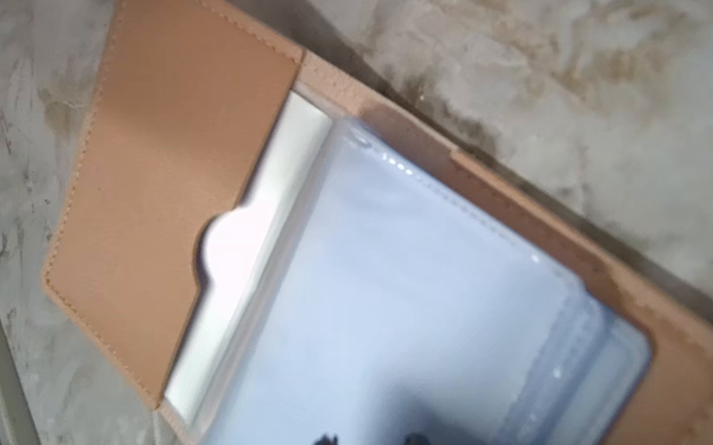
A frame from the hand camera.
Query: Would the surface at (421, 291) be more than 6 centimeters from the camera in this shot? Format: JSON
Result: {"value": true}
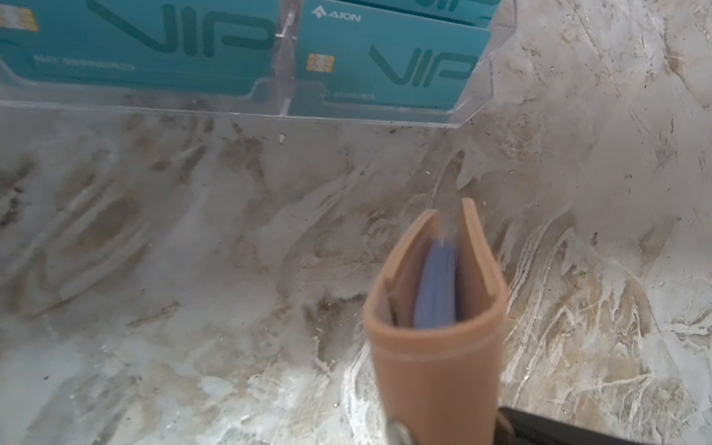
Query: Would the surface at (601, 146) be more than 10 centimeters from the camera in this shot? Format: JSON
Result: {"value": true}
